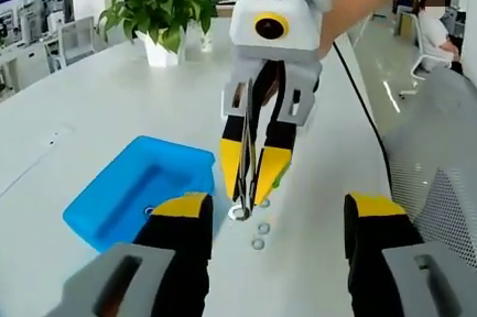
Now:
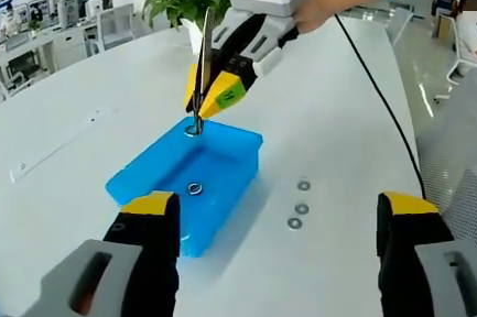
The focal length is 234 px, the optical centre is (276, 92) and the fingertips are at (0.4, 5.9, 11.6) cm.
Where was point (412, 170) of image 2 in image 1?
[383, 172]
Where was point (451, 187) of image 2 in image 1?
[425, 186]
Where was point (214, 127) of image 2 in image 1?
[166, 146]
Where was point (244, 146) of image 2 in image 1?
[197, 165]
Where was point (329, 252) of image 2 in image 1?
[297, 270]
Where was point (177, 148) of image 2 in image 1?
[132, 169]
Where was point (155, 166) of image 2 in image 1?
[111, 190]
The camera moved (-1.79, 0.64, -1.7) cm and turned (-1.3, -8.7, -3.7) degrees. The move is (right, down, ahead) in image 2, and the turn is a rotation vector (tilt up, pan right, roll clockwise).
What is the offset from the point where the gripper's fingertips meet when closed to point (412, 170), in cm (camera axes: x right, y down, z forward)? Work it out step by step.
In image 1: (383, 172)
Lens distortion: too large to triangulate
Depth by eye ≈ 28.5 cm
Right of the camera ≈ 19.8 cm
Down from the camera ≈ 11.3 cm
From the fingertips = (right, down, depth) - fingertips = (19.8, 11.3, 28.5) - (0.4, 5.9, 11.6) = (19.4, 5.4, 16.9) cm
Would closing now pinch that exact spot? no
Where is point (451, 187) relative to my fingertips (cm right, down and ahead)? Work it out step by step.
In image 1: (425, 186)
Lens distortion: too large to triangulate
Depth by eye ≈ 22.6 cm
Right of the camera ≈ 23.1 cm
Down from the camera ≈ 12.6 cm
From the fingertips = (right, down, depth) - fingertips = (23.1, 12.6, 22.6) - (0.4, 5.9, 11.6) = (22.7, 6.7, 11.0) cm
Would closing now pinch that exact spot? no
